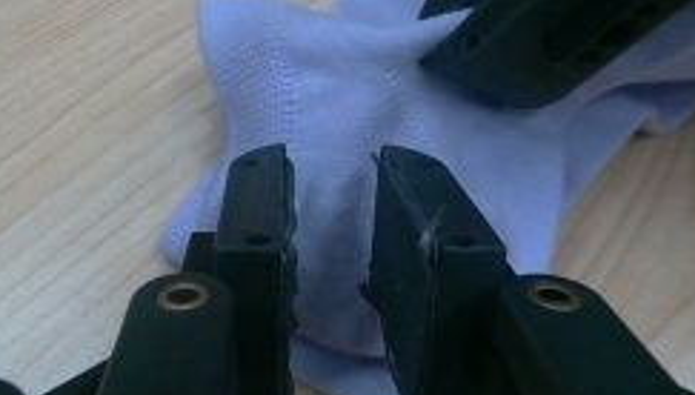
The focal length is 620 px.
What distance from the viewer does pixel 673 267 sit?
13.8 centimetres

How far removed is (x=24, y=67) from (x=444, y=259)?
0.138m

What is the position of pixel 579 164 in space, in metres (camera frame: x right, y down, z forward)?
(0.051, -0.007, 0.144)

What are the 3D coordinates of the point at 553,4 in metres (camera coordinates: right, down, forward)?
(0.030, -0.028, 0.093)

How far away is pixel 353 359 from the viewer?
117 millimetres

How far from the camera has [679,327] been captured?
132 mm

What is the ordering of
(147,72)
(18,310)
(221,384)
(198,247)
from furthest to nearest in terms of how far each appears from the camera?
1. (147,72)
2. (18,310)
3. (198,247)
4. (221,384)

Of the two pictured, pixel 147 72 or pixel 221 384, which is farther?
pixel 147 72

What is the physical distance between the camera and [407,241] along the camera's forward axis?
0.258 ft

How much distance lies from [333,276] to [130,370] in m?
0.047

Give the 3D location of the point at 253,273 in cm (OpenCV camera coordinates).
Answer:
(-1.1, 0.9, 7.0)

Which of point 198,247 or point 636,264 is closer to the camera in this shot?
point 198,247

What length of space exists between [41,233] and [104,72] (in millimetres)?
48

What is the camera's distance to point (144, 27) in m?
0.167

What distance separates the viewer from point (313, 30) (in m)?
0.097

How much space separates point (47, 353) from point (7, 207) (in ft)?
0.125

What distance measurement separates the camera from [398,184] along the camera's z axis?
0.277 ft

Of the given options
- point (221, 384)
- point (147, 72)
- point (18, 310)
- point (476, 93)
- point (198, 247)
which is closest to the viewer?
point (221, 384)

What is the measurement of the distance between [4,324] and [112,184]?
0.039 meters

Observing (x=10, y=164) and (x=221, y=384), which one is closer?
(x=221, y=384)

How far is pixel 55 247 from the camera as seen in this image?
132mm

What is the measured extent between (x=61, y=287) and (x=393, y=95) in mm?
82

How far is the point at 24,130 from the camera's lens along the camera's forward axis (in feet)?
0.483
